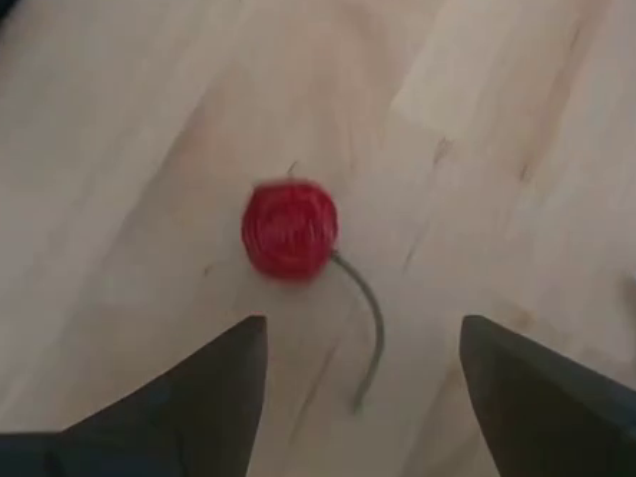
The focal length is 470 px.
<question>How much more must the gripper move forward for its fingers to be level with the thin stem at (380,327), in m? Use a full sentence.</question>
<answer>The gripper's remaining advance to be level with the thin stem at (380,327) is 0.011 meters.</answer>
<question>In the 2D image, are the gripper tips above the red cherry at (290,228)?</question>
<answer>No.</answer>
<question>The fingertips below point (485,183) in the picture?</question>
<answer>Yes.</answer>
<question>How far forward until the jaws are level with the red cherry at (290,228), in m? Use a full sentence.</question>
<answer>Along the gripper's pointing direction, the red cherry at (290,228) lies ahead of the fingertips by 0.010 meters.</answer>
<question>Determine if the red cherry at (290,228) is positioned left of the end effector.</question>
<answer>Yes.</answer>
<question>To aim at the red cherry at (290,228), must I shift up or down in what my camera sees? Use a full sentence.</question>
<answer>To line up on the red cherry at (290,228), the camera view shows the gripper should go up.</answer>
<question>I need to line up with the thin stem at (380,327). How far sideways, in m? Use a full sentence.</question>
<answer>Compared with the fingertips, the thin stem at (380,327) sits off to the side by 0.003 meters to the right.</answer>
